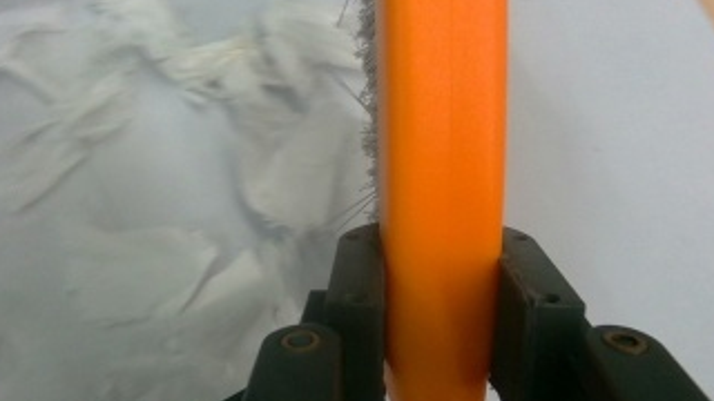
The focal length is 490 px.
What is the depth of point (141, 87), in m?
0.190
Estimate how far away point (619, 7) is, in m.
0.243
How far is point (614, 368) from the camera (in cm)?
6.5
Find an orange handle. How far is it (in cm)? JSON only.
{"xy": [440, 7], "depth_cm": 7.8}
